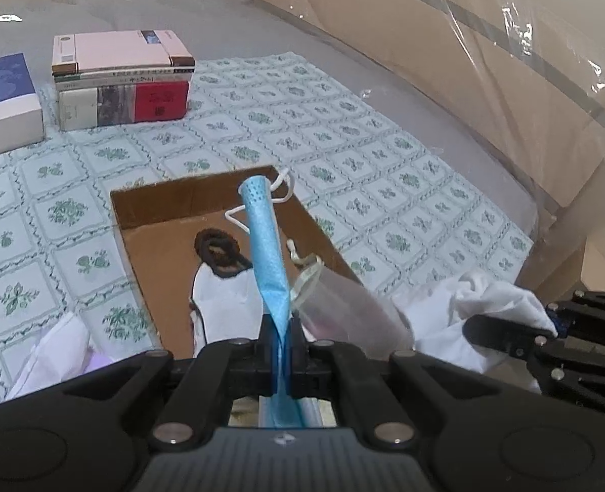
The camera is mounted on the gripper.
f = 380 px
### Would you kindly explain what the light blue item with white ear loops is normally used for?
It is normally worn over the nose and mouth to help filter the air and limit the spread of germs.

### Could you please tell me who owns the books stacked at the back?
Sorry, the photo can't show that.

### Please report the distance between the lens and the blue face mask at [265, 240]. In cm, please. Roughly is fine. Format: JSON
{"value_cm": 15}

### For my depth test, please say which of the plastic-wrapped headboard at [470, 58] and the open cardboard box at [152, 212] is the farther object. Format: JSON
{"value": "plastic-wrapped headboard"}

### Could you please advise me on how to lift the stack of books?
Please support it from underneath, keeping it level.

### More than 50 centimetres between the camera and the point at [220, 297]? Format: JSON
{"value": false}

